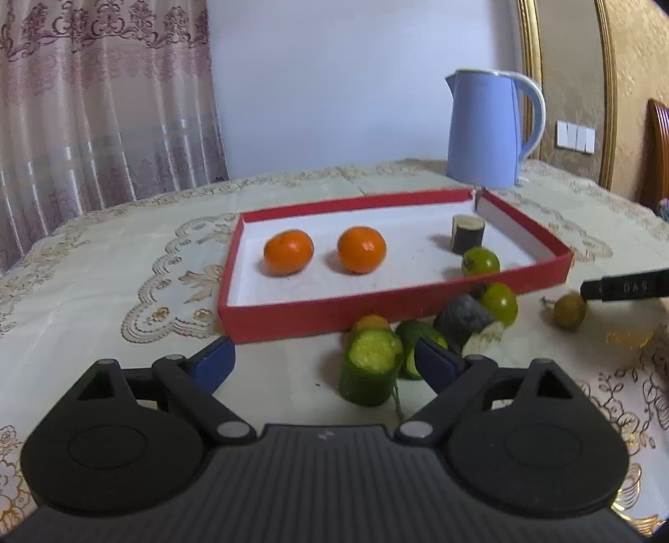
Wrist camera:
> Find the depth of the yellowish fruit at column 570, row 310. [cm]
Approx. 18.6 cm
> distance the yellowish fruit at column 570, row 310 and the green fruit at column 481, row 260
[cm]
Approx. 9.0 cm
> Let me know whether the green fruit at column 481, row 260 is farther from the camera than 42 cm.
No
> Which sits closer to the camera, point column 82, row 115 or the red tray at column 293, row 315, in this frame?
The red tray at column 293, row 315
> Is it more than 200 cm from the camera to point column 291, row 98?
No
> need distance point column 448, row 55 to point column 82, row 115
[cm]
Approx. 126.2 cm
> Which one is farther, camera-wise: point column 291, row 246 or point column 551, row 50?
Point column 551, row 50
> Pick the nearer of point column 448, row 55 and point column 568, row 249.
Point column 568, row 249
